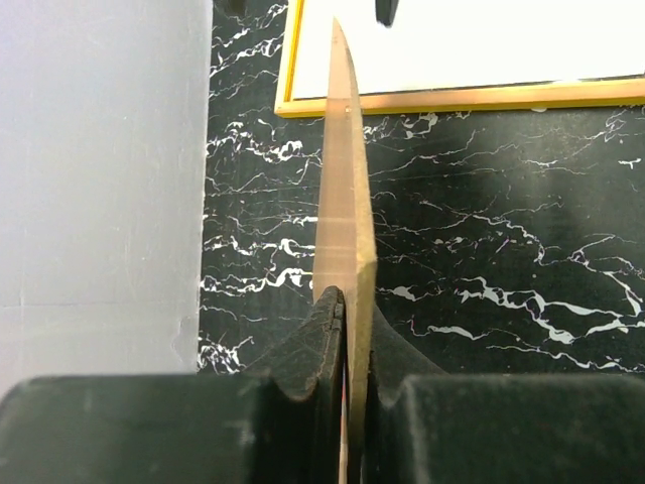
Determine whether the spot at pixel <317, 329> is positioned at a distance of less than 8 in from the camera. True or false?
true
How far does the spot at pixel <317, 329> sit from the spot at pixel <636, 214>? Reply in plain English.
I'd say 14.0 in.
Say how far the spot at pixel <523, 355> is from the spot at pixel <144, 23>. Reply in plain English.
Best guess: 25.7 in.
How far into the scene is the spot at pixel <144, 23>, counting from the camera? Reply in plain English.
The spot at pixel <144, 23> sits about 25.1 in away.
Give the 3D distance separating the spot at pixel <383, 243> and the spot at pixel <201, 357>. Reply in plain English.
Roughly 14.3 in in a straight line.
